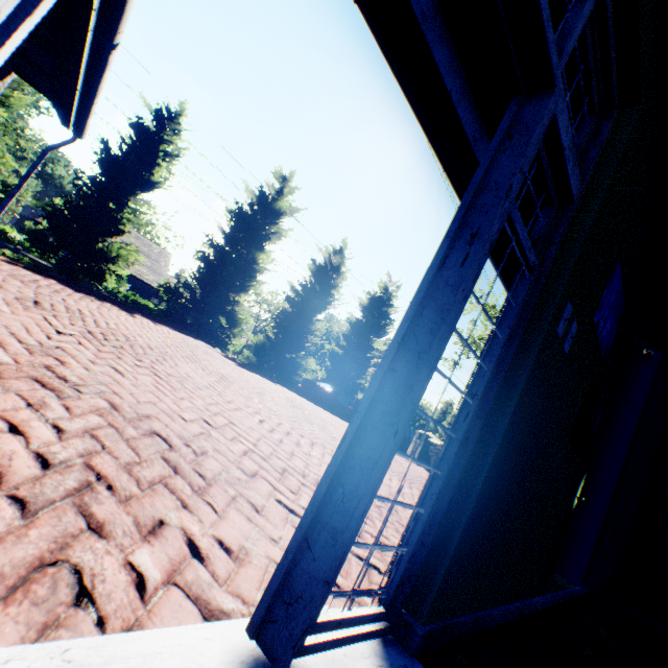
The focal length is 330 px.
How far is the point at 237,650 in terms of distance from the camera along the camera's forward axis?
94cm

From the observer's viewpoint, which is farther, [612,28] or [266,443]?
[266,443]

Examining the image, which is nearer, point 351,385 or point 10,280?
point 10,280

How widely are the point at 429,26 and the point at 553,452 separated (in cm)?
300

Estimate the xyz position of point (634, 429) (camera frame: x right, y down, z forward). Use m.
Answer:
(2.68, 0.85, 2.99)

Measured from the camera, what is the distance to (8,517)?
1.12 metres

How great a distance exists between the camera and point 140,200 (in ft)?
45.5

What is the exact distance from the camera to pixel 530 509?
206 centimetres

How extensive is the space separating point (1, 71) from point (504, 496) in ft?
34.1

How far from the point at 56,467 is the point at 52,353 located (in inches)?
73.4

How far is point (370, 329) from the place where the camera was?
24.4 meters

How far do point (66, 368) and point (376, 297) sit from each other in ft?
74.1

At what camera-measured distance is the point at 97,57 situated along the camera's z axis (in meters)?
4.50

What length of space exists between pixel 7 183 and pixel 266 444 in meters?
63.3

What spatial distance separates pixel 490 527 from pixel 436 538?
37 centimetres

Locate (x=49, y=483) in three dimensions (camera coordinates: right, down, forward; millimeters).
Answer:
(-1163, 612, 1365)

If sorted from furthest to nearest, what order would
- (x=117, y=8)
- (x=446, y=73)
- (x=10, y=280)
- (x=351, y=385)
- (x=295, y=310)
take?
(x=351, y=385) > (x=295, y=310) > (x=10, y=280) > (x=117, y=8) > (x=446, y=73)

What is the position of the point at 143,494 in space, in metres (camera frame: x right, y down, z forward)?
(-0.93, 0.78, 1.63)

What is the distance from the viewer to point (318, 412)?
335 inches

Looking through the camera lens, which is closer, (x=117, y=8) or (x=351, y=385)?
(x=117, y=8)

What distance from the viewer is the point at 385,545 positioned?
8.68 feet

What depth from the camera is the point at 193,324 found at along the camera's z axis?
15852 millimetres

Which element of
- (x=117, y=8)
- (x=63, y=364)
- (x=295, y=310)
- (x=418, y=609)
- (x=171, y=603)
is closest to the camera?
(x=171, y=603)
